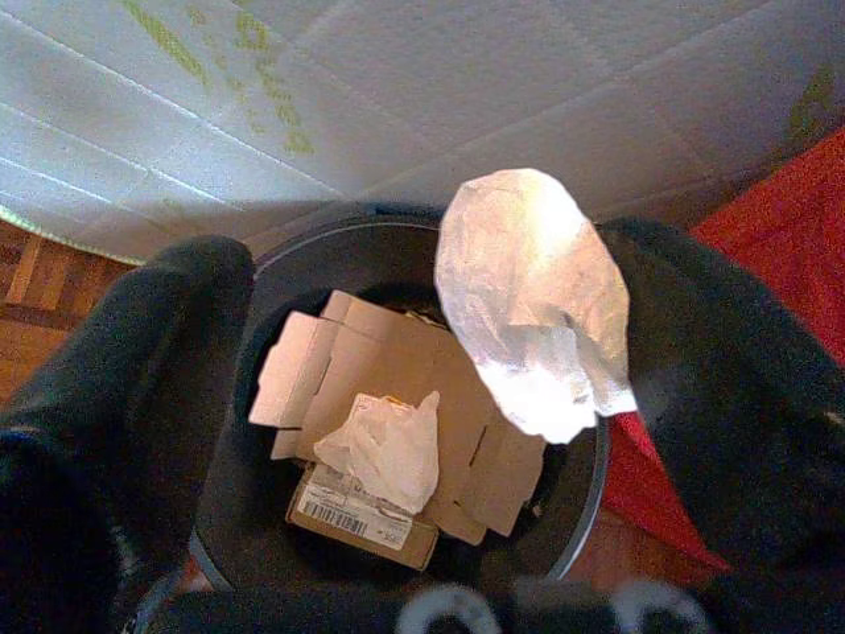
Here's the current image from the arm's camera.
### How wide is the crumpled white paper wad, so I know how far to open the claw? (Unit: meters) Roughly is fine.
Just about 0.03 meters.

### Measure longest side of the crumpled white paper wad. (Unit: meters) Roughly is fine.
I make the crumpled white paper wad about 0.05 meters.

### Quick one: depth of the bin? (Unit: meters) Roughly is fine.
Looks like 0.34 meters.

